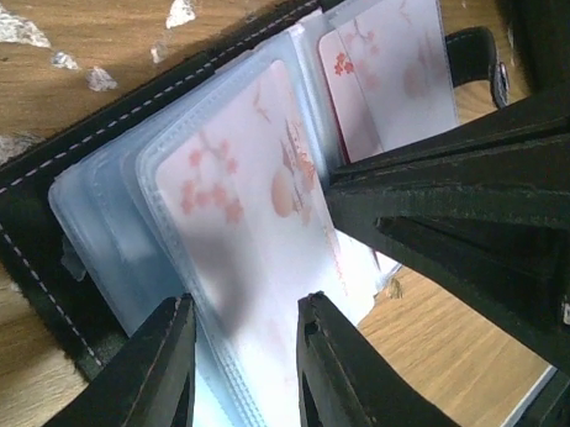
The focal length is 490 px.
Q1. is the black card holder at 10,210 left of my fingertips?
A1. yes

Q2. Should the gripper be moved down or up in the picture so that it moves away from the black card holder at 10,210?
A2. down

